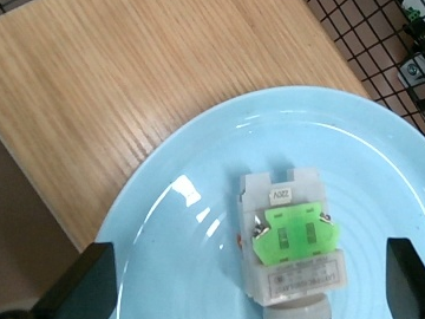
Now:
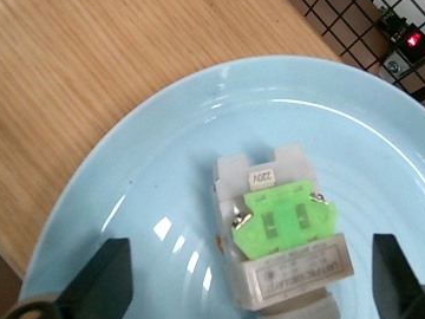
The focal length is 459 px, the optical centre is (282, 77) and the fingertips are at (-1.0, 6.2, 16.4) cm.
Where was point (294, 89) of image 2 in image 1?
[317, 113]
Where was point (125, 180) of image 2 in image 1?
[167, 181]
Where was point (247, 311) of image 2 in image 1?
[257, 303]
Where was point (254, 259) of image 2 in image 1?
[268, 265]
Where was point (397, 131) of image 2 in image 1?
[402, 158]
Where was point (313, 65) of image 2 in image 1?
[336, 96]
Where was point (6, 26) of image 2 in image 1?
[76, 36]
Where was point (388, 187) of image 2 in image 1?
[388, 206]
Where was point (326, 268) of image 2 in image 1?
[325, 278]
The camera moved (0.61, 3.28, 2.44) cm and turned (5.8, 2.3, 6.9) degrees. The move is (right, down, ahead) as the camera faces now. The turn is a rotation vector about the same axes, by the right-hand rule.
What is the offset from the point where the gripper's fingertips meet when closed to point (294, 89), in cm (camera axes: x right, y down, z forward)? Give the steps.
In image 1: (317, 113)
Lens distortion: small
Without the rotation = (317, 113) rotated by (-5.8, -2.3, -6.9) degrees = (306, 157)
Shift in y = 157 - 89 = 68 px
Pixels from centre = 157 - 77 = 80 px
Depth = (focal length * move down - pixels from centre * move ahead) / shift = (459 * 3.28 - 80 * 2.44) / 68 = (1505.52 - 195.2) / 68 = 1310.32 / 68 = 19.3 cm
Right of the camera = (x - centre x) * depth / focal length = (294 - 282) * 19.3 / 459 = 0.5 cm
Down from the camera = (y - centre y) * depth / focal length = (89 - 77) * 19.3 / 459 = 0.5 cm
From the fingertips = (right, down, depth) - fingertips = (0.5, 0.5, 19.3) - (-1.0, 6.2, 16.4) = (1.5, -5.7, 2.9) cm
Between the fingers? no
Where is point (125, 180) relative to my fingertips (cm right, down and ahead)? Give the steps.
In image 1: (167, 181)
Lens distortion: small
Without the rotation = (167, 181) rotated by (-5.8, -2.3, -6.9) degrees = (160, 247)
Shift in y = 247 - 180 = 67 px
Pixels from centre = 247 - 77 = 170 px
Depth = (focal length * move down - pixels from centre * move ahead) / shift = (459 * 3.28 - 170 * 2.44) / 67 = (1505.52 - 414.8) / 67 = 1090.72 / 67 = 16.3 cm
Right of the camera = (x - centre x) * depth / focal length = (125 - 282) * 16.3 / 459 = -5.6 cm
Down from the camera = (y - centre y) * depth / focal length = (180 - 77) * 16.3 / 459 = 3.7 cm
From the fingertips = (right, down, depth) - fingertips = (-5.6, 3.7, 16.3) - (-1.0, 6.2, 16.4) = (-4.6, -2.5, -0.1) cm
Between the fingers? no
